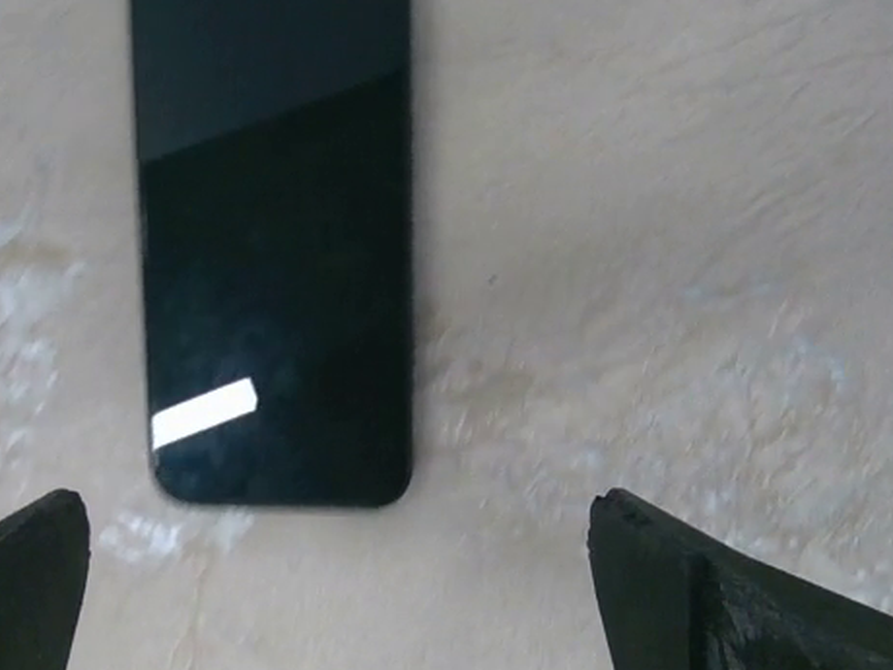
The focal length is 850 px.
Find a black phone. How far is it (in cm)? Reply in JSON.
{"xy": [272, 20], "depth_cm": 20.9}
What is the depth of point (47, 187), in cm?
22.8
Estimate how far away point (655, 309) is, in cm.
21.5
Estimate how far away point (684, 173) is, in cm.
21.0
